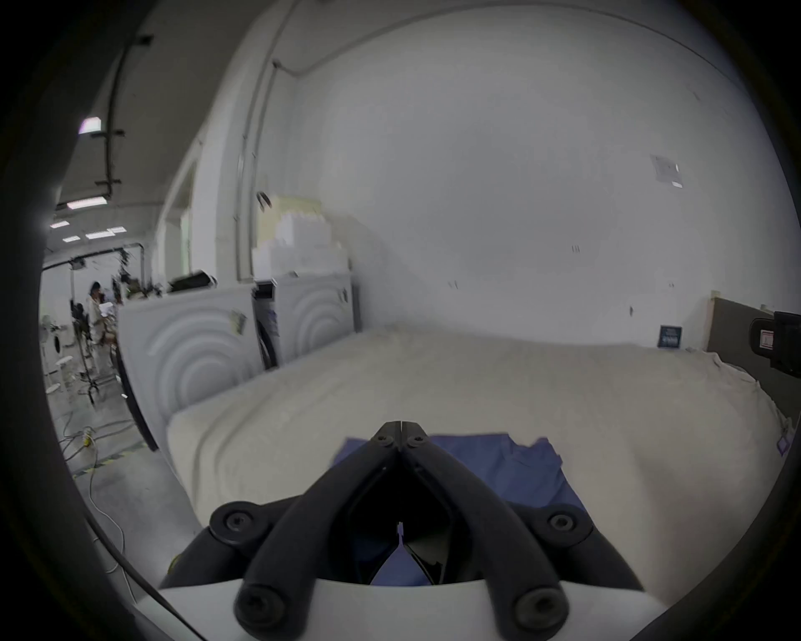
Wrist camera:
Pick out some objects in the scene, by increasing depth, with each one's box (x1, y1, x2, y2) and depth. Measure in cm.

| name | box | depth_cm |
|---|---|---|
| blue cloth garment | [332, 434, 584, 586] | 30.8 |
| white foam block | [252, 243, 349, 280] | 91.5 |
| white foam block | [275, 212, 332, 248] | 104.1 |
| white washing machine | [254, 274, 354, 366] | 105.1 |

